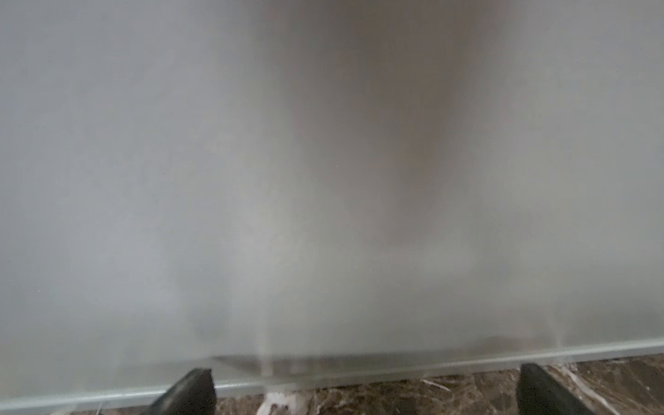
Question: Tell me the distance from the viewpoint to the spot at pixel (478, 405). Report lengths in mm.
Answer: 139 mm

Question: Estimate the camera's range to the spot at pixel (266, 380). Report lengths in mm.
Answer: 149 mm

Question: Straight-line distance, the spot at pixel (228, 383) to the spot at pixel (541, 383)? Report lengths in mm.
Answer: 129 mm

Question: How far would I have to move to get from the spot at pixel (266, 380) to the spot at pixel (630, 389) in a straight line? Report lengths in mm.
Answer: 176 mm

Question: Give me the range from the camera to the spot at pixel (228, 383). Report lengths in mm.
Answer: 149 mm

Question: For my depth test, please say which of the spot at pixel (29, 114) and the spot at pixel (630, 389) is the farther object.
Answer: the spot at pixel (630, 389)

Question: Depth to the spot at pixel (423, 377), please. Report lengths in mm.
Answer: 146 mm

